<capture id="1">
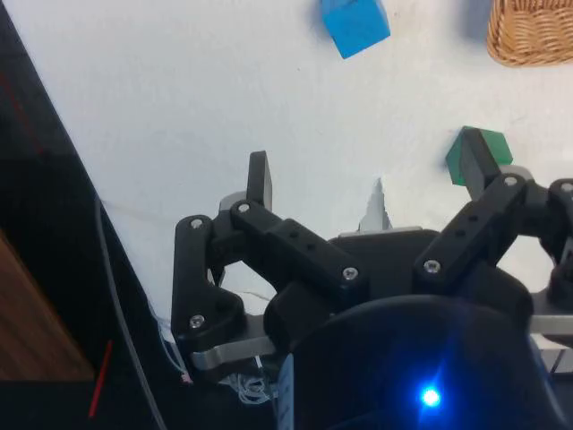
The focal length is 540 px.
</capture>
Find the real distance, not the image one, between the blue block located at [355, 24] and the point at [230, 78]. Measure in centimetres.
About 16.1 cm.
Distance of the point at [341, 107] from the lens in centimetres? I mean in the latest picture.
About 61.8 cm.
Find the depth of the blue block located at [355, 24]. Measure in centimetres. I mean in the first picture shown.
About 49.4 cm.
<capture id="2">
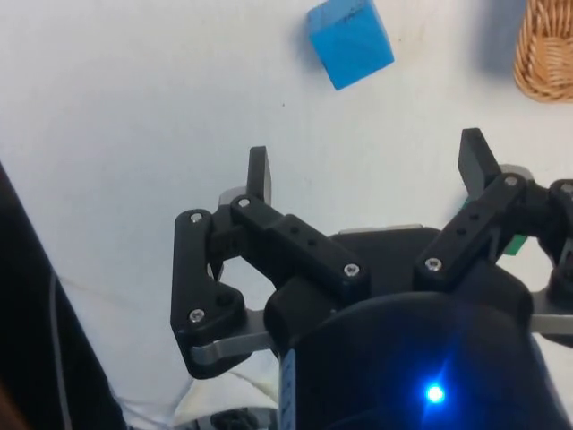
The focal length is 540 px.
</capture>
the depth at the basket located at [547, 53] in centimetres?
About 42.1 cm.
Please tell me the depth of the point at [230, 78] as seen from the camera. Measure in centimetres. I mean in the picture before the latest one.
About 59.6 cm.
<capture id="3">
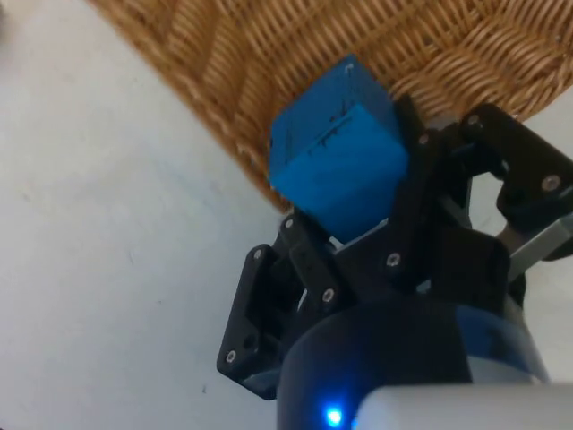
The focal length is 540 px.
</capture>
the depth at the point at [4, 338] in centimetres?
About 48.4 cm.
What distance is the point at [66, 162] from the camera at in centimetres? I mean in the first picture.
About 150.7 cm.
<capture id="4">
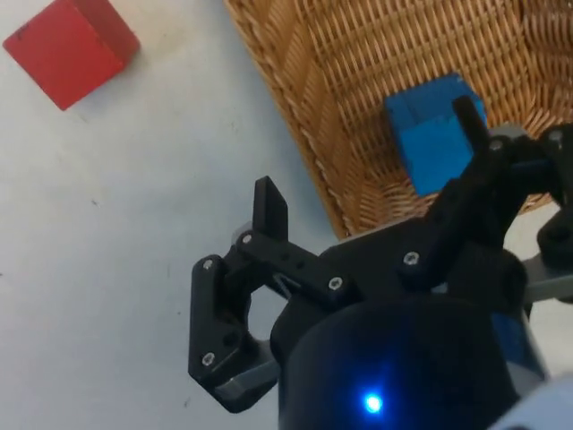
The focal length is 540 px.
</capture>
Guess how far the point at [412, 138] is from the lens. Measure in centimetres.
About 32.2 cm.
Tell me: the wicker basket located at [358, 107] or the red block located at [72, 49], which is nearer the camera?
The red block.
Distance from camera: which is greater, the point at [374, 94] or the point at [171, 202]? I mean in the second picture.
The point at [171, 202].
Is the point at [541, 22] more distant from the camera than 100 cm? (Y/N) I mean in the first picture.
N.
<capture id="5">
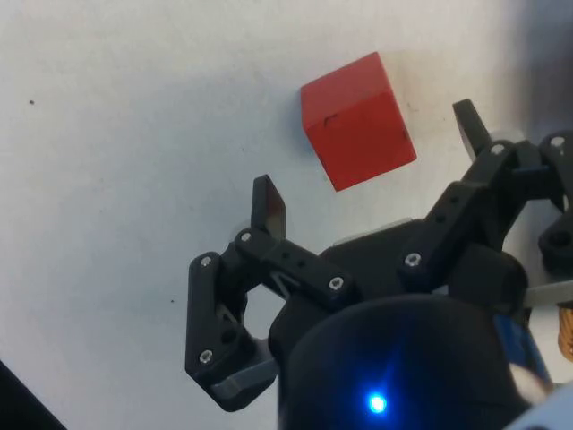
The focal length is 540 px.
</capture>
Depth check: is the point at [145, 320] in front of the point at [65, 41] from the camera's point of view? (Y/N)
N.
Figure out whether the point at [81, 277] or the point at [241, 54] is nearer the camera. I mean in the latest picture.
The point at [241, 54].
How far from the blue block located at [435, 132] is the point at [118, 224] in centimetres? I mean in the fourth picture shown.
About 25.4 cm.
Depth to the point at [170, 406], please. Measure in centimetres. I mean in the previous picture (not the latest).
About 56.6 cm.
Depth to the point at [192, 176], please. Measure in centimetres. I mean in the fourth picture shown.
About 41.0 cm.
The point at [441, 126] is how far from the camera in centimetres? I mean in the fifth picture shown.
About 34.4 cm.
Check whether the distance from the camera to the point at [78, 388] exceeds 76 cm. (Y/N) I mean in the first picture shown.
Y.
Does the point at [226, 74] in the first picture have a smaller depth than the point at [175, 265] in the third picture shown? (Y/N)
N.
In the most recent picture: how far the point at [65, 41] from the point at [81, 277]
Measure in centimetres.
About 19.0 cm.
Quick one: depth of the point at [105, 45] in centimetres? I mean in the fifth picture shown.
About 31.4 cm.
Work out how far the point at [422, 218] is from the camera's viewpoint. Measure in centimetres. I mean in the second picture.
About 56.8 cm.
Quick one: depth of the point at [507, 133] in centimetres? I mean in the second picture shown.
About 49.9 cm.
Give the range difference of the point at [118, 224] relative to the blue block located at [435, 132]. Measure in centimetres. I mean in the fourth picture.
About 11.4 cm.
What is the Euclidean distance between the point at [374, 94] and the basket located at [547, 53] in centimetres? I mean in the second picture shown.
About 13.7 cm.
